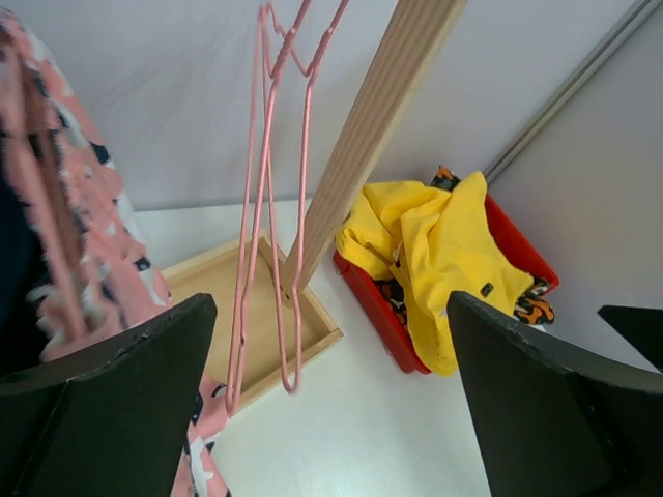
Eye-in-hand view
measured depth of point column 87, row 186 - 12 inches
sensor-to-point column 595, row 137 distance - 32 inches
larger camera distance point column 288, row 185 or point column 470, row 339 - point column 288, row 185
